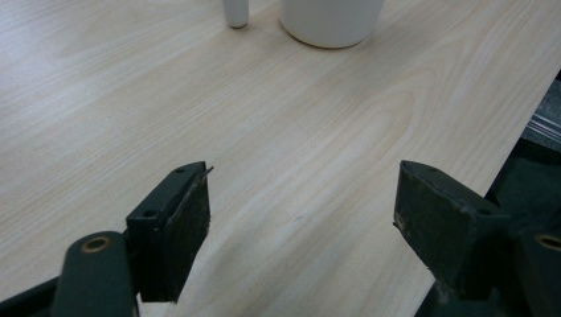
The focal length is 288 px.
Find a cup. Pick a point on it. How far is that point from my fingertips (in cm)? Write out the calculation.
Where the fingertips would meet: pixel (304, 177), depth: about 11.4 cm
Cup: pixel (331, 20), depth: about 18.0 cm
Ahead = object depth - fingertip depth = 18.0 - 11.4 = 6.6 cm
Right of the fingertips: about 2.2 cm
Down from the fingertips: about -9.4 cm
Straight-line distance = sqrt(ahead^2 + right^2 + down^2) = sqrt(6.6^2 + 2.2^2 + (-9.4)^2) = 11.7 cm
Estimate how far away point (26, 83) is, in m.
0.172
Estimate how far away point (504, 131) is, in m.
0.168
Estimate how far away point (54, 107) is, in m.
0.163
